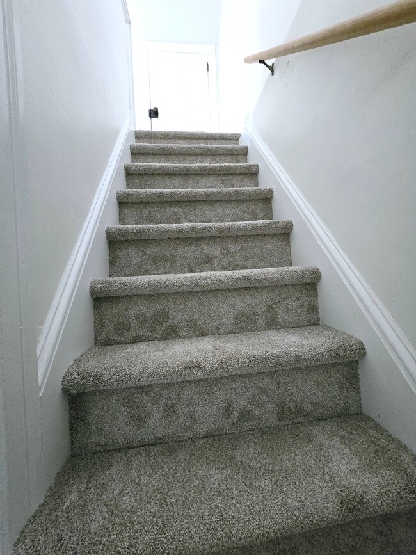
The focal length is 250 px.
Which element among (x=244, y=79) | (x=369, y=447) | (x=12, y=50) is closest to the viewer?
(x=12, y=50)

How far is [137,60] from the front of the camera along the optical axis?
3.64m

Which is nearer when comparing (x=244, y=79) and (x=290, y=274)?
(x=290, y=274)

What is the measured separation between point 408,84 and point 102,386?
3.45 feet

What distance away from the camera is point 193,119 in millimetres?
3951

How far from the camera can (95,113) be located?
109 cm

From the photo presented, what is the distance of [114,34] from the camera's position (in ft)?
5.25

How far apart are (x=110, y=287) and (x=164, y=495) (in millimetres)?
591

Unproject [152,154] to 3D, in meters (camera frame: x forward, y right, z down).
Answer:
(1.78, -0.39, -0.87)

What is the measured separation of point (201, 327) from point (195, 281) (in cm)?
16

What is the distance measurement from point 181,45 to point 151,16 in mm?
573

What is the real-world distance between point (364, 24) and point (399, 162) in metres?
0.36

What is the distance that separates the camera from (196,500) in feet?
1.60

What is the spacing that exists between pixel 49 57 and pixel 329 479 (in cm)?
125

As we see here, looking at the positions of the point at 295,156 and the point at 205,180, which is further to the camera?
the point at 205,180

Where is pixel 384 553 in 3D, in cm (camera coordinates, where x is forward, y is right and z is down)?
(50, 35, 55)

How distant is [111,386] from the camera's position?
627 mm

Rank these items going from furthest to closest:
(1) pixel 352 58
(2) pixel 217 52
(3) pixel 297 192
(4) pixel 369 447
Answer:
(2) pixel 217 52
(3) pixel 297 192
(1) pixel 352 58
(4) pixel 369 447

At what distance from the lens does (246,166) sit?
1595mm

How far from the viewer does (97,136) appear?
1.11m

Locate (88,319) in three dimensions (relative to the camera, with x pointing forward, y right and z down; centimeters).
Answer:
(81, -39, 14)

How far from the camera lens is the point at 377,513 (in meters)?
0.47
